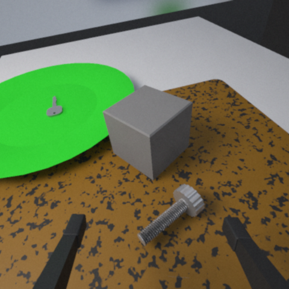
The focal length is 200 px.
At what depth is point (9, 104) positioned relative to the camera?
30.8cm

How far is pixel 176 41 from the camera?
443 millimetres

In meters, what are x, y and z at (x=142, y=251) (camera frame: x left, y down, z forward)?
(0.002, 0.077, 0.148)

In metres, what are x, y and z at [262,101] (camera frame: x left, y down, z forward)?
(-0.147, -0.053, 0.264)

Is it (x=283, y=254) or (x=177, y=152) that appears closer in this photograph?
(x=283, y=254)

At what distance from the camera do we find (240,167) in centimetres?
19.5

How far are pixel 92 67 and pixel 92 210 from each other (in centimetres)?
26.5

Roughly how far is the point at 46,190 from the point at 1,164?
0.198 feet

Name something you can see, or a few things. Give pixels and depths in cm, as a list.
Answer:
- bolt [182,204]: 15.4 cm
- cube [149,129]: 15.7 cm
- key [54,109]: 28.1 cm
- plate [23,124]: 26.7 cm

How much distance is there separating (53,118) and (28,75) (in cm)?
14.8

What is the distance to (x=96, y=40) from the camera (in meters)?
0.50

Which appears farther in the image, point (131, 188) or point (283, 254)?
point (131, 188)

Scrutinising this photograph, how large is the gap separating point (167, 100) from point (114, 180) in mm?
89

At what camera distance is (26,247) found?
15.5 cm

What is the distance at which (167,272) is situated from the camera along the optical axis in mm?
138

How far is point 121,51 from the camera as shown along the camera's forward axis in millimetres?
437

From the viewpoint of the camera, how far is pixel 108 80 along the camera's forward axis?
0.32 m
